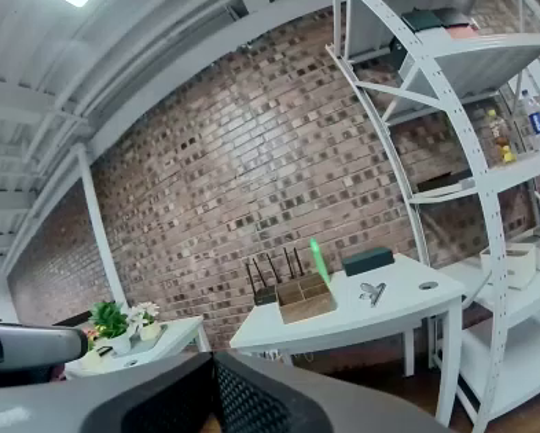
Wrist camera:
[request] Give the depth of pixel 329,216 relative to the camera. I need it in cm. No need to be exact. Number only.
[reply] 117
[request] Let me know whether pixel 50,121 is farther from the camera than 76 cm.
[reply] Yes
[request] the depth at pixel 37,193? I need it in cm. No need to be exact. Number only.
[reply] 190
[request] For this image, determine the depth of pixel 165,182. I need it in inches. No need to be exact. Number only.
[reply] 54
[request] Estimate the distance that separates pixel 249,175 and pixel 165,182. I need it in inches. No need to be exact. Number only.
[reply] 25
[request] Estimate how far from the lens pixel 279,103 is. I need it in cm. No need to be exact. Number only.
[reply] 123
